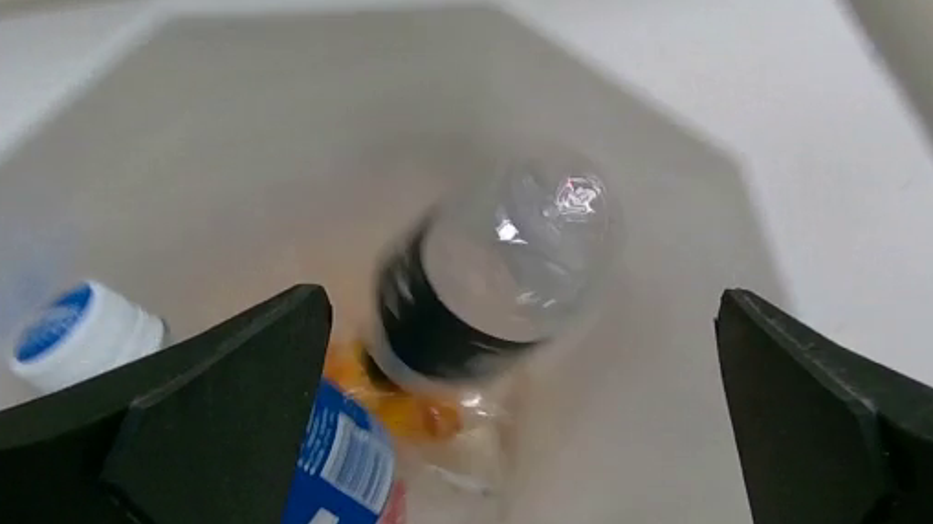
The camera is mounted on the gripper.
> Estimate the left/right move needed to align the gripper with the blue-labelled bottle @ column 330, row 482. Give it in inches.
left 2.2 inches
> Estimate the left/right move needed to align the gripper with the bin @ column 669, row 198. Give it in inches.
right 3.7 inches
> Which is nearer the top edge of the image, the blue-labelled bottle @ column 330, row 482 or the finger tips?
the finger tips
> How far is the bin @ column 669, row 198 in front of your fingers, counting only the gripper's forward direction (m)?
about 0.265 meters
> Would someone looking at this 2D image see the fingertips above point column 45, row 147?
no
